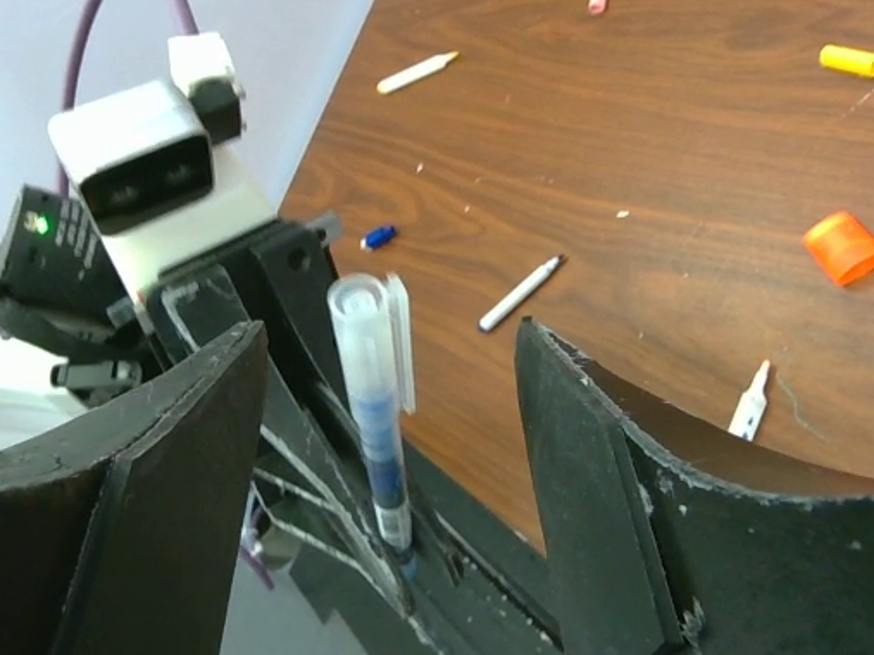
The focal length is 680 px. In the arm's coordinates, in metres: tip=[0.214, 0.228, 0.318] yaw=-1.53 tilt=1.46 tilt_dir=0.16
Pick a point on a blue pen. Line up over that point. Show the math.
Blue pen: at (371, 319)
Where the gripper would land: (388, 335)
Offset right in the image ~ 0.009 m, ignoring height (the point only appears left of the landing spot because of the viewpoint)
Offset up in the image ~ -0.003 m
Image right, in the arm's axes = (cos(yaw), sin(yaw)) = (cos(-1.53), sin(-1.53)) = (0.041, -0.999)
Image up, in the arm's axes = (-sin(yaw), cos(yaw)) = (0.999, 0.041)
Move = offset right * image right + offset up * image up = 0.009 * (0.041, -0.999) + (-0.003) * (0.999, 0.041) = (-0.003, -0.009) m
Goal = tip + move = (0.214, 0.228) + (-0.003, -0.009) = (0.211, 0.219) m
Length of the move = sqrt((-0.003)**2 + (-0.009)**2) = 0.009 m
Lined up before the move (within 0.02 m)? 0.009 < 0.02, so yes
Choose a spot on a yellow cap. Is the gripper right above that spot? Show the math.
Yellow cap: at (850, 61)
Where the gripper would land: (388, 335)
Offset right in the image ~ 0.081 m
Offset up in the image ~ 0.230 m
Image right, in the arm's axes = (cos(yaw), sin(yaw)) = (cos(-1.53), sin(-1.53)) = (0.041, -0.999)
Image up, in the arm's axes = (-sin(yaw), cos(yaw)) = (0.999, 0.041)
Move = offset right * image right + offset up * image up = 0.081 * (0.041, -0.999) + 0.230 * (0.999, 0.041) = (0.233, -0.071) m
Goal = tip + move = (0.214, 0.228) + (0.233, -0.071) = (0.447, 0.157) m
Length of the move = sqrt(0.233**2 + (-0.071)**2) = 0.244 m
Lined up (within 0.02 m)? 0.244 >= 0.02, so no
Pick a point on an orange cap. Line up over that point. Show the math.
Orange cap: at (842, 247)
Where the gripper would land: (388, 335)
Offset right in the image ~ 0.044 m
Offset up in the image ~ 0.120 m
Image right, in the arm's axes = (cos(yaw), sin(yaw)) = (cos(-1.53), sin(-1.53)) = (0.041, -0.999)
Image up, in the arm's axes = (-sin(yaw), cos(yaw)) = (0.999, 0.041)
Move = offset right * image right + offset up * image up = 0.044 * (0.041, -0.999) + 0.120 * (0.999, 0.041) = (0.122, -0.039) m
Goal = tip + move = (0.214, 0.228) + (0.122, -0.039) = (0.336, 0.189) m
Length of the move = sqrt(0.122**2 + (-0.039)**2) = 0.128 m
Lined up before the move (within 0.02 m)? 0.128 >= 0.02, so no
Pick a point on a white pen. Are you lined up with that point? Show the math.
White pen: at (540, 276)
Where the gripper would land: (388, 335)
Offset right in the image ~ -0.144 m, ignoring height (the point only appears right of the landing spot because of the viewpoint)
Offset up in the image ~ 0.179 m
Image right, in the arm's axes = (cos(yaw), sin(yaw)) = (cos(-1.53), sin(-1.53)) = (0.041, -0.999)
Image up, in the arm's axes = (-sin(yaw), cos(yaw)) = (0.999, 0.041)
Move = offset right * image right + offset up * image up = -0.144 * (0.041, -0.999) + 0.179 * (0.999, 0.041) = (0.173, 0.151) m
Goal = tip + move = (0.214, 0.228) + (0.173, 0.151) = (0.387, 0.379) m
Length of the move = sqrt(0.173**2 + 0.151**2) = 0.230 m
Lined up (within 0.02 m)? 0.230 >= 0.02, so no
